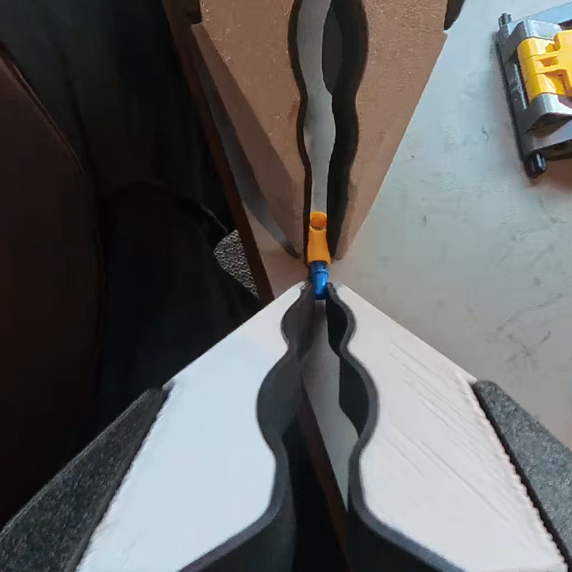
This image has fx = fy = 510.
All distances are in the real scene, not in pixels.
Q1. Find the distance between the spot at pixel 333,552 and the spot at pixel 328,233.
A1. distance from the spot at pixel 333,552 to the spot at pixel 328,233 is roughly 9.3 centimetres

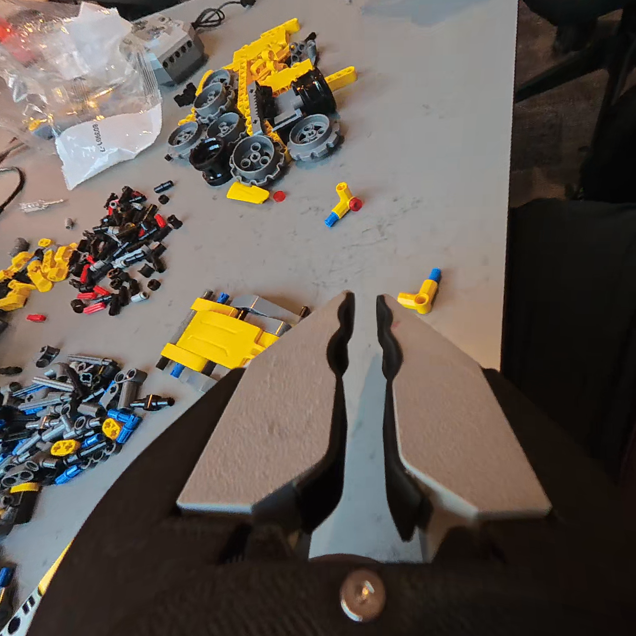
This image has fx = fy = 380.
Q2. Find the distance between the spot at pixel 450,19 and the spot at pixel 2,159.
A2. distance from the spot at pixel 450,19 to the spot at pixel 2,159 is roughly 53.8 centimetres

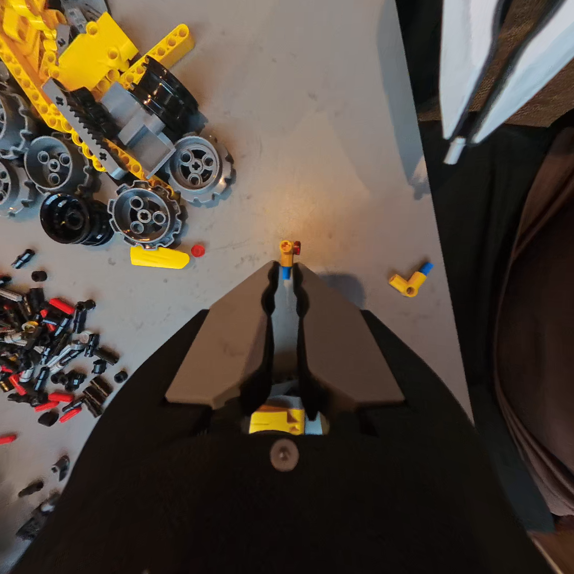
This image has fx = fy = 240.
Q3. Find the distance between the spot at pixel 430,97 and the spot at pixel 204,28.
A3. distance from the spot at pixel 430,97 to the spot at pixel 204,28 is roughly 74.6 centimetres

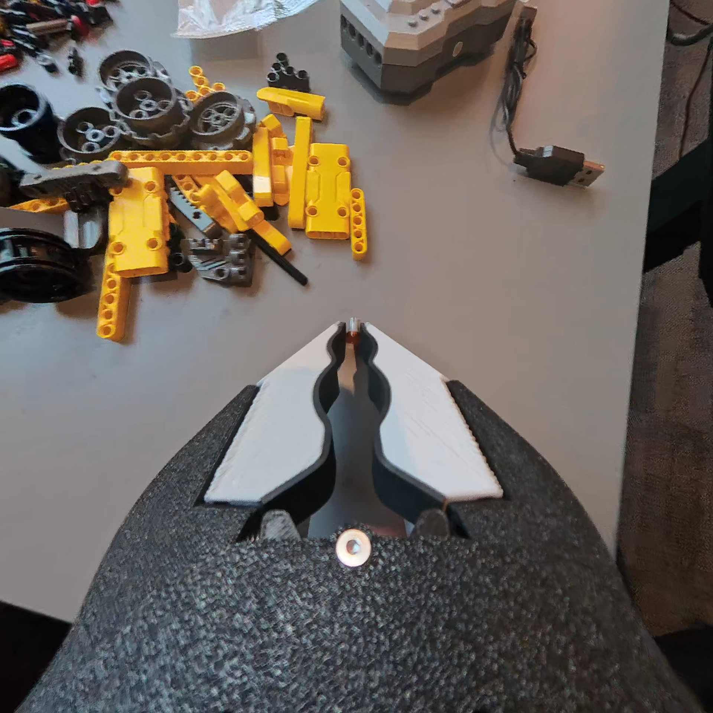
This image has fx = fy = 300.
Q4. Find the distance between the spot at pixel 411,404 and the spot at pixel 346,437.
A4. distance from the spot at pixel 411,404 to the spot at pixel 346,437 is roughly 6.7 centimetres

